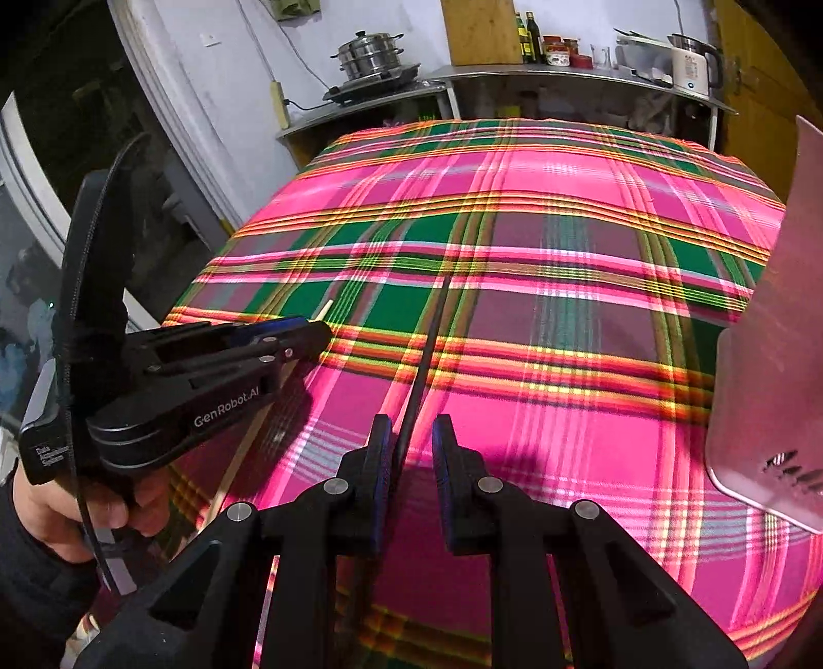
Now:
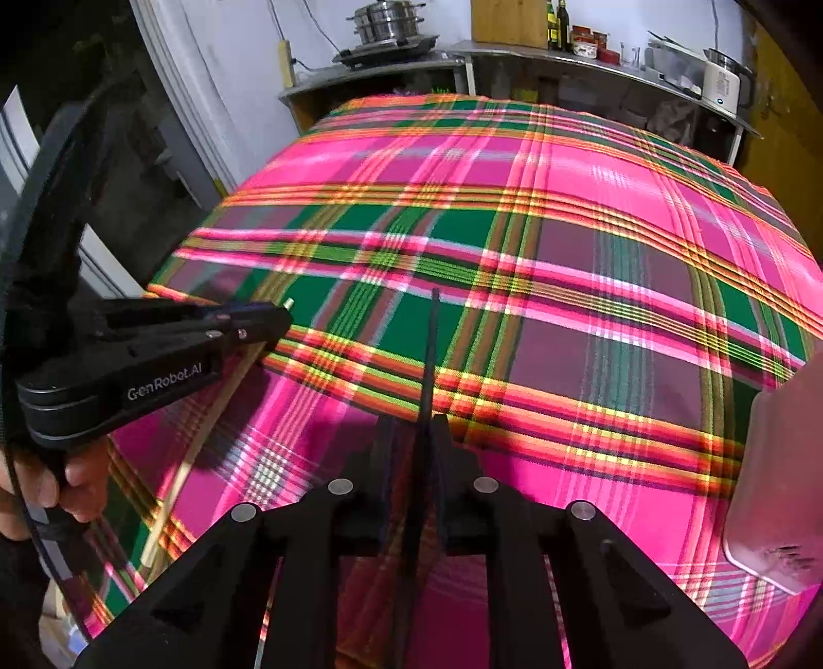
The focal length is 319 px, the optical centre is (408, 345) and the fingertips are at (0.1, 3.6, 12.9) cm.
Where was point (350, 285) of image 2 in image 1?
[341, 284]
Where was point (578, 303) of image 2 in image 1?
[528, 273]
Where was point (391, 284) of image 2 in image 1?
[373, 279]
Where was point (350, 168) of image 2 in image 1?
[341, 195]
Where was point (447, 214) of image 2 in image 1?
[418, 221]
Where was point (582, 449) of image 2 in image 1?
[534, 383]
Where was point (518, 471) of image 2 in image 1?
[477, 407]
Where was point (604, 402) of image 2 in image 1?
[553, 345]
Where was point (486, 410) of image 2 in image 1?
[449, 361]
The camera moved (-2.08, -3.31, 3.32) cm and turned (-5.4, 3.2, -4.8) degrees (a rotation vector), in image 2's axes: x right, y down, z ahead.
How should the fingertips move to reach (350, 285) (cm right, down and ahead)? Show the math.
In image 1: (341, 284)
Lens distortion: small
Corrected for the turn = (341, 284) rotated by (5.4, -3.2, 4.8) degrees = (327, 245)
Shift in y = 245 - 285 = -40 px
Pixels from centre = 245 - 345 = -100 px
Depth = (focal length * move down - pixels from centre * move ahead) / shift = (319 * (-3.31) - (-100) * 3.32) / (-40) = (-1055.89 - (-332)) / (-40) = -723.89 / (-40) = 18.1 cm
Right of the camera = (x - centre x) * depth / focal length = (350 - 408) * 18.1 / 319 = -3.3 cm
Down from the camera = (y - centre y) * depth / focal length = (285 - 345) * 18.1 / 319 = -3.4 cm
From the fingertips = (right, down, depth) - fingertips = (-3.3, -3.4, 18.1) - (0.1, 3.6, 12.9) = (-3.4, -7.0, 5.2) cm
Between the fingers? no
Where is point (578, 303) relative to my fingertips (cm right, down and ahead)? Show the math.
In image 1: (528, 273)
Lens distortion: too large to triangulate
Depth by eye ≈ 14.4 cm
Right of the camera ≈ 8.6 cm
Down from the camera ≈ -2.1 cm
From the fingertips = (right, down, depth) - fingertips = (8.6, -2.1, 14.4) - (0.1, 3.6, 12.9) = (8.5, -5.7, 1.5) cm
Between the fingers? no
